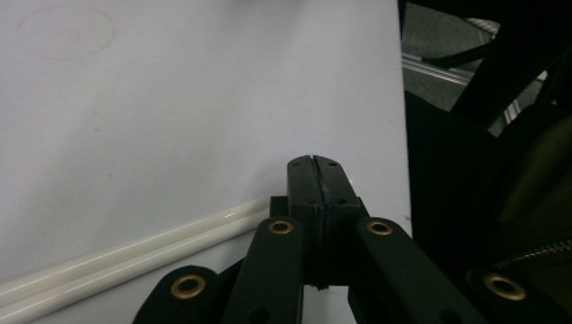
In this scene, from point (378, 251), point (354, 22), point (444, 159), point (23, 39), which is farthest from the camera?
point (444, 159)

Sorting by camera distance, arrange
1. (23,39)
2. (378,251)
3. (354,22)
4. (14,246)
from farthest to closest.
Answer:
(354,22) > (23,39) > (14,246) > (378,251)

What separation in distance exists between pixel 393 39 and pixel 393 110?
0.059 meters

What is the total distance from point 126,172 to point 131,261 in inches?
1.33

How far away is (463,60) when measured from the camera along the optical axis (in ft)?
3.966

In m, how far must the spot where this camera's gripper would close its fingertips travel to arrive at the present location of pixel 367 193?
0.028

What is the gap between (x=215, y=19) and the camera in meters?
0.162

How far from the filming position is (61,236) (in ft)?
0.313

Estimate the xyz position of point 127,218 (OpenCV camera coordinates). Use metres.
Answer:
(-0.056, 0.020, 0.102)

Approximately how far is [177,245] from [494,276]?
0.090 m

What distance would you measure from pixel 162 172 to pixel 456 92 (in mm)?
1375

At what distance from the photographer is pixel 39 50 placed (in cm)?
13.1

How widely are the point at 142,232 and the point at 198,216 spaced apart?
0.064 feet

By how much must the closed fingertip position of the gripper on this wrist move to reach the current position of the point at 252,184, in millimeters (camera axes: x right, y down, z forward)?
(-23, 1, 3)

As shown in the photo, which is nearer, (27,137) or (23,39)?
(27,137)

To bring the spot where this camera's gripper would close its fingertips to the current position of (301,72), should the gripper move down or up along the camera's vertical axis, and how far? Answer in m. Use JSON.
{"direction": "up", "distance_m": 0.055}

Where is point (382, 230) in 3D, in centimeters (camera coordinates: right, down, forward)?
(2.2, 1.5, 6.6)

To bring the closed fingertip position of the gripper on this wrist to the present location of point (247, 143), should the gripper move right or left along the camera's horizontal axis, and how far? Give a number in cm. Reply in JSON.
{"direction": "left", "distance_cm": 2.6}

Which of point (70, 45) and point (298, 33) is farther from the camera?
point (298, 33)

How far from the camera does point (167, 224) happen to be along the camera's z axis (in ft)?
0.339

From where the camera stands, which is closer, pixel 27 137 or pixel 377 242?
pixel 377 242

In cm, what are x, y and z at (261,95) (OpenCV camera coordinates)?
(-1.2, -3.2, 14.1)

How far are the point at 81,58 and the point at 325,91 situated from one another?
4.55 inches

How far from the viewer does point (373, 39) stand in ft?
0.584

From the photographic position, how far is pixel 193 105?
0.131 m

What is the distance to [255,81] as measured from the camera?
145 mm

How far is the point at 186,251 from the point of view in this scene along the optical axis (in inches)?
3.94
